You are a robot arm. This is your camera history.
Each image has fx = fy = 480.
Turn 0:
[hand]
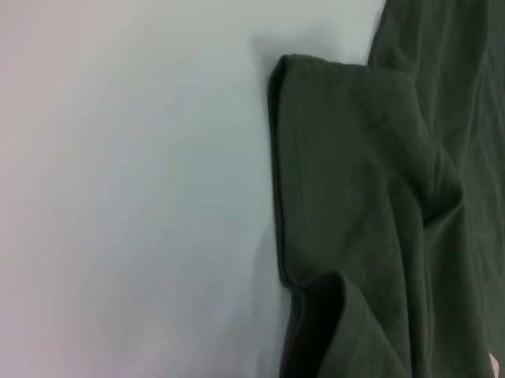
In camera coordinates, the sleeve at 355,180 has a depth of 0.24 m.
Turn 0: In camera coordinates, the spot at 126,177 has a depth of 0.15 m.
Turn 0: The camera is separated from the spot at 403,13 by 0.30 m.
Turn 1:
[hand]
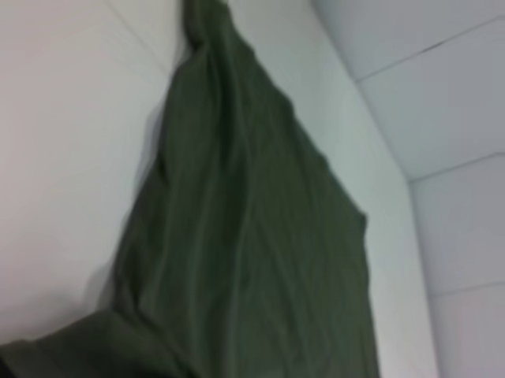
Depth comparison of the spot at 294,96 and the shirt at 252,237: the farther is the spot at 294,96.
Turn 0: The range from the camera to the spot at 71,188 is 0.14 m.
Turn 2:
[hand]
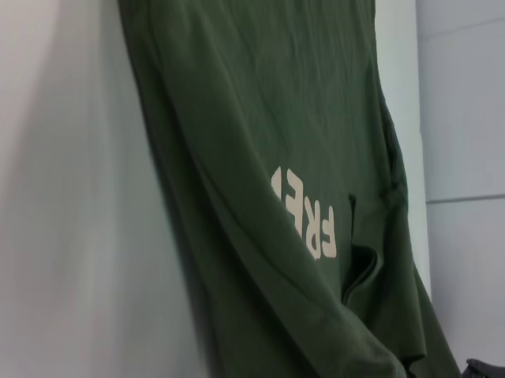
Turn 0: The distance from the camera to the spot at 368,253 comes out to 0.24 m.
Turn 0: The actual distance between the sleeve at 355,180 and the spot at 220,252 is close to 0.10 m.
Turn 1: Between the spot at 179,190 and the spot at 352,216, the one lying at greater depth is the spot at 352,216.
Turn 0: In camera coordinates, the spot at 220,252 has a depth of 0.18 m.
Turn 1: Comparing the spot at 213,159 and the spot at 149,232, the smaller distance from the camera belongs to the spot at 149,232.
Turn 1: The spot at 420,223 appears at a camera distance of 1.23 m.
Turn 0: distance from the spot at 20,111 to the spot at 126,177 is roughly 0.03 m
